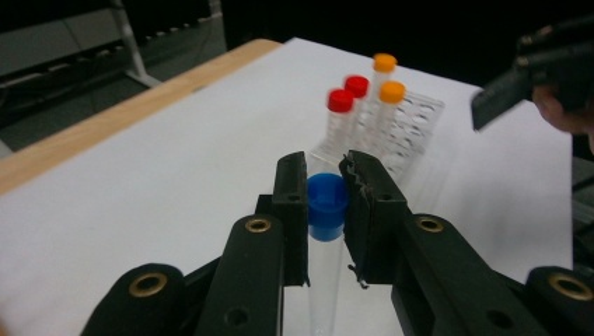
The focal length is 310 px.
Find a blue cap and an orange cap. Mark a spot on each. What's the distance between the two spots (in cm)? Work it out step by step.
Blue cap: at (327, 188), depth ≈ 9.7 cm
Orange cap: at (384, 60), depth ≈ 29.2 cm
Difference across the image ≈ 13.3 cm
Depth difference = 29.2 - 9.7 = 19.5 cm
Straight-line distance = √(difference across the image² + depth difference²) = √(13.3² + 19.5²) = 23.6 cm
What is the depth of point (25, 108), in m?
1.51
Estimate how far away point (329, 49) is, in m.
0.60
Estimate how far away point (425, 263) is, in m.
0.06
